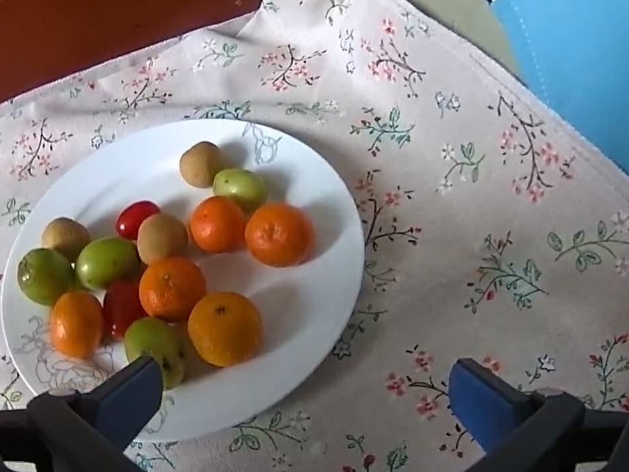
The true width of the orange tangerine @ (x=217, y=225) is 3.0 centimetres.
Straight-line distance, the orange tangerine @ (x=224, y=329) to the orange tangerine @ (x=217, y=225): 6.4 centimetres.
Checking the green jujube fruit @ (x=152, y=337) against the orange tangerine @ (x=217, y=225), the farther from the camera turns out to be the orange tangerine.
